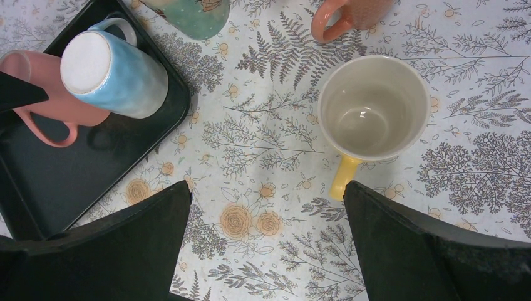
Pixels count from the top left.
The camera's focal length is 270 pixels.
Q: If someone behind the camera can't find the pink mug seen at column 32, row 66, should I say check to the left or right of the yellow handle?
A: left
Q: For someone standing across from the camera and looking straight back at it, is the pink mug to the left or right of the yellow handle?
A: right
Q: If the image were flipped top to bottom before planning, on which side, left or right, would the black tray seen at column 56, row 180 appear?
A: left
